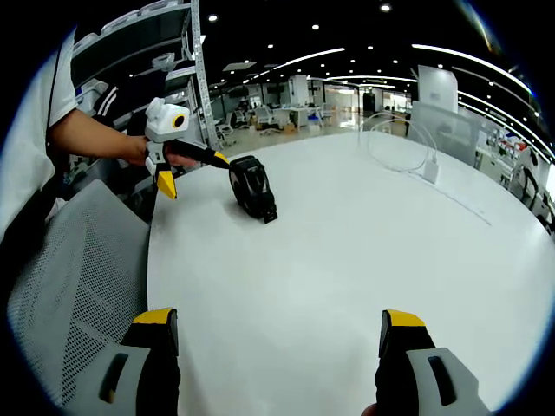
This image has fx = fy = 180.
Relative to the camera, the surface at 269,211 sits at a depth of 28 cm.
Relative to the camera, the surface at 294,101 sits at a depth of 498 cm.
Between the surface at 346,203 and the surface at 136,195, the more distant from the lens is the surface at 136,195.
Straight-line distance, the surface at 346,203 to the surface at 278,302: 20 cm.
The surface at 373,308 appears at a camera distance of 14 cm.
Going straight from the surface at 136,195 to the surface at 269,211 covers 112 cm.
